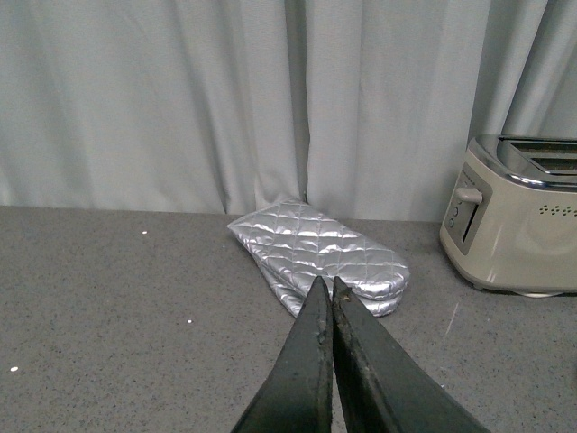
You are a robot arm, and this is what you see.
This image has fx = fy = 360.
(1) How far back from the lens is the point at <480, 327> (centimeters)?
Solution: Around 45.9 cm.
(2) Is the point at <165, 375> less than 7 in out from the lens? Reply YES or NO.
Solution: NO.
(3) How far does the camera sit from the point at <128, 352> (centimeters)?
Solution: Around 40.8 cm.
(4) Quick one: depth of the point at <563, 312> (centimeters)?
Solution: Around 48.8 cm.
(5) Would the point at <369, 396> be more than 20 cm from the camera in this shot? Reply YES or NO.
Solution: NO.
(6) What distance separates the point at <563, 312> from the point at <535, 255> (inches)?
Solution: Around 4.1 in.
